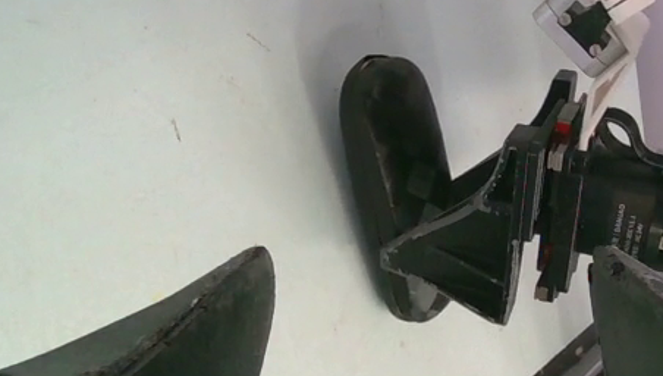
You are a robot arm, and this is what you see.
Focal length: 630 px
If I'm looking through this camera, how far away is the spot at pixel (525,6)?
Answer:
Its depth is about 53.5cm.
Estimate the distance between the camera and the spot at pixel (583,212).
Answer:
The spot at pixel (583,212) sits about 28.2cm away.
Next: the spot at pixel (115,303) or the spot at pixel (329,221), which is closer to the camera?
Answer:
The spot at pixel (115,303).
